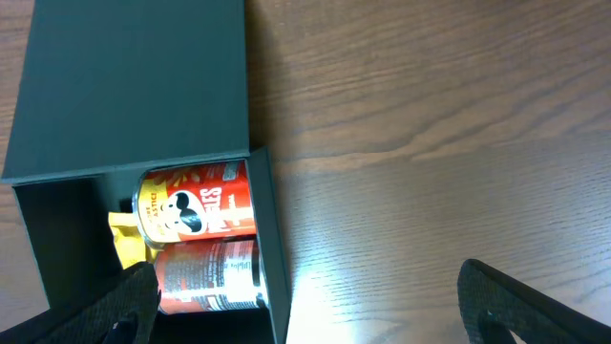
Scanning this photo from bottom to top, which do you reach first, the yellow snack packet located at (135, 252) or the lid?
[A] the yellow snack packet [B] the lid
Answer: [A]
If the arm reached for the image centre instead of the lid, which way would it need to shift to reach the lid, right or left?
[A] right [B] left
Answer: [B]
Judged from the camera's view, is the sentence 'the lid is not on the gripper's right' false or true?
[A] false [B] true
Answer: [B]
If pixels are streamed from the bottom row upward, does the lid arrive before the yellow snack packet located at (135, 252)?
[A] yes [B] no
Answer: [B]
